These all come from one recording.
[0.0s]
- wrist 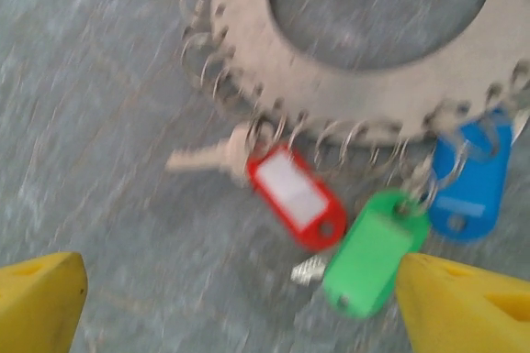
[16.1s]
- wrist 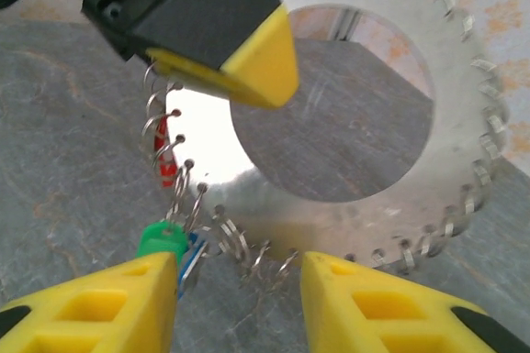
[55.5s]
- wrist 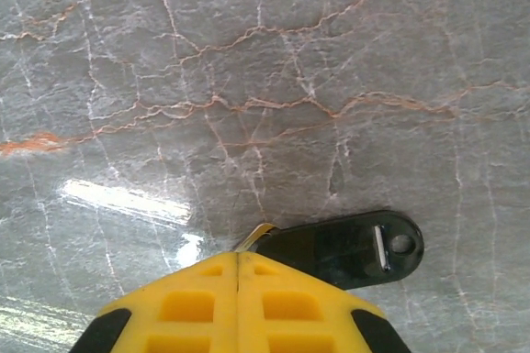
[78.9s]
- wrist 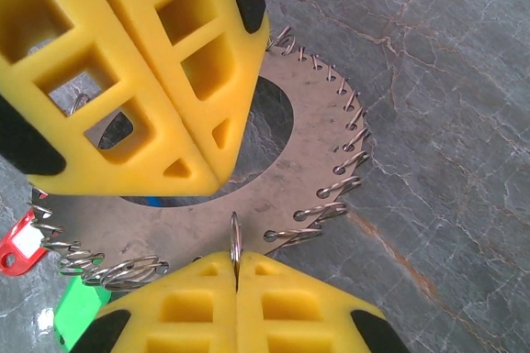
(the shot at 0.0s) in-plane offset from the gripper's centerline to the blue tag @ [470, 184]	Right: 7.9 cm, then up: 0.4 cm
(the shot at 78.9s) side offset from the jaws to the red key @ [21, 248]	Left: 10.5 cm
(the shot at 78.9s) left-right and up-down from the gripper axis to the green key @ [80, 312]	Left: 6.7 cm, then down: 5.9 cm
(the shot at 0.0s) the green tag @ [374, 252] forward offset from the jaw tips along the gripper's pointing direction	2.7 cm
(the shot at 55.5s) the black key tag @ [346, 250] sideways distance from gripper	Right: 3.0 cm
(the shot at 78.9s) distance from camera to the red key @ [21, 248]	17.1 cm
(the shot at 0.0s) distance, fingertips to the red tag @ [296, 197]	5.5 cm
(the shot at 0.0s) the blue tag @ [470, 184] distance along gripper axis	3.4 cm
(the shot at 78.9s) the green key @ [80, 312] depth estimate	14.9 cm
